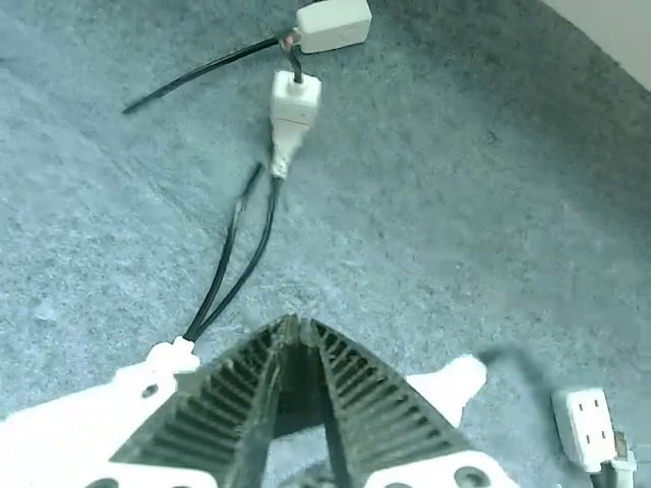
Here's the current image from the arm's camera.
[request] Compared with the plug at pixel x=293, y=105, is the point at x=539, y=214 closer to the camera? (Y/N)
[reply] N
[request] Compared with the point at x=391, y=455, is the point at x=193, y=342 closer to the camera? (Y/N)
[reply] N
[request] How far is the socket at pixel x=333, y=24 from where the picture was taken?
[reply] About 31.9 cm
